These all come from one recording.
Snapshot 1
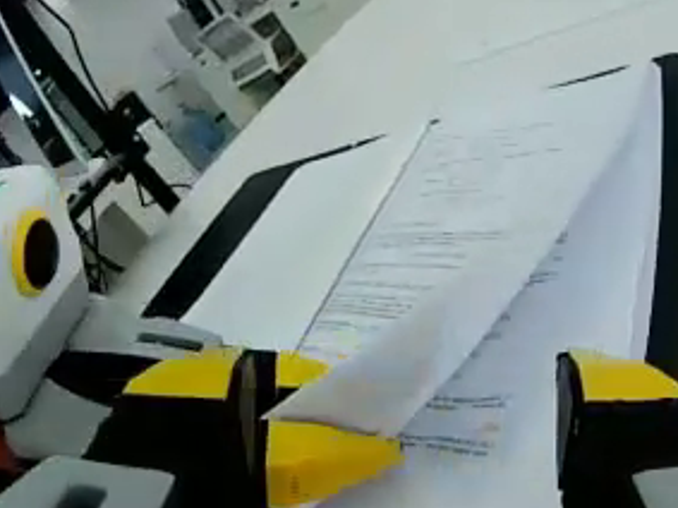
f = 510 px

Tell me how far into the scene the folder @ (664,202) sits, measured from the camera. Approximately 196 millimetres
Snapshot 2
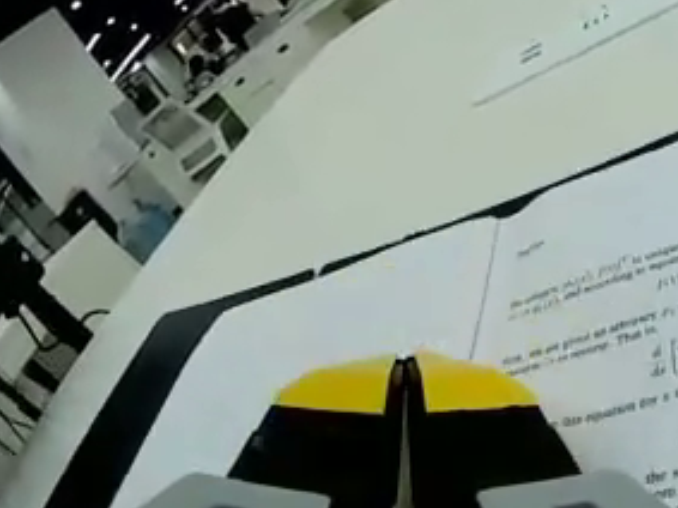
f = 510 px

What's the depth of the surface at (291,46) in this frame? Approximately 2376 millimetres
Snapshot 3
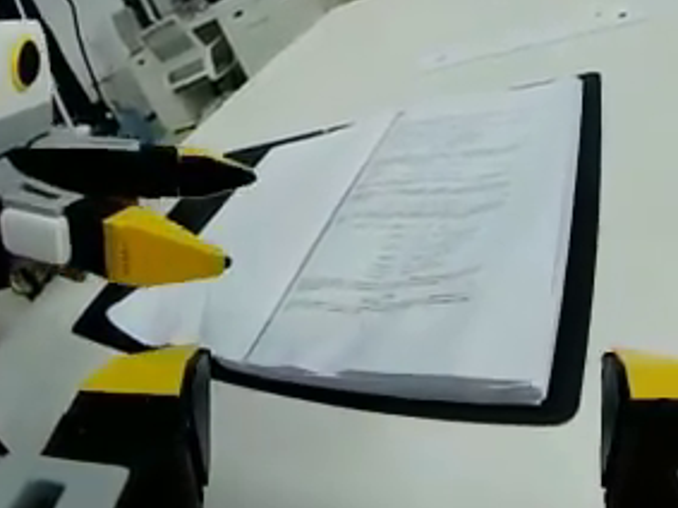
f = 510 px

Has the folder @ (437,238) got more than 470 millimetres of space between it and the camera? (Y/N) N
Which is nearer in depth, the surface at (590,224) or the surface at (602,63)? The surface at (590,224)
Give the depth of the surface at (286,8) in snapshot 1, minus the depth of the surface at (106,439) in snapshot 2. 2436 millimetres
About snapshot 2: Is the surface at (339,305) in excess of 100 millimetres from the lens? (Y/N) Y
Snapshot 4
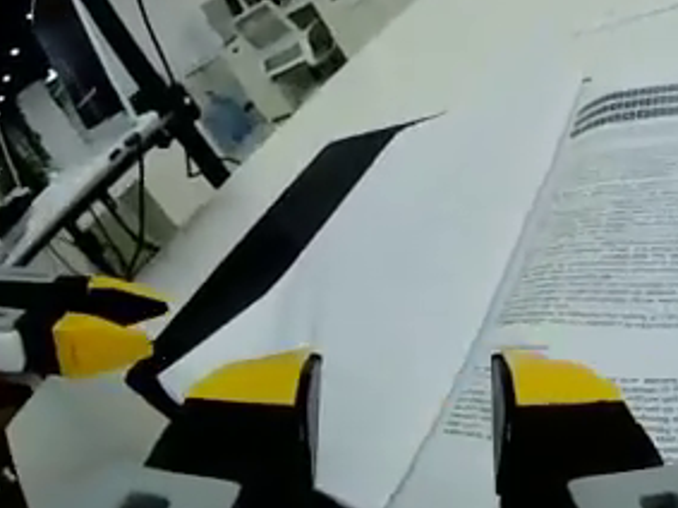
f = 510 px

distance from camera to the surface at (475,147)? Approximately 335 millimetres
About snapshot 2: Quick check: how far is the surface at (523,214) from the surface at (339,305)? Approximately 87 millimetres
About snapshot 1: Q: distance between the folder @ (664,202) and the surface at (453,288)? Approximately 109 millimetres
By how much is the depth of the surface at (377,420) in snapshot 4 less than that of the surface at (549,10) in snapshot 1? 215 millimetres
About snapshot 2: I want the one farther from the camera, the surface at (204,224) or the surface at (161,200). The surface at (161,200)
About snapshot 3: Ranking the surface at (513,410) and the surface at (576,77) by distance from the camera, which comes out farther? The surface at (576,77)
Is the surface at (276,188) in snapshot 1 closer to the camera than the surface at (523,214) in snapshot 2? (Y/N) N
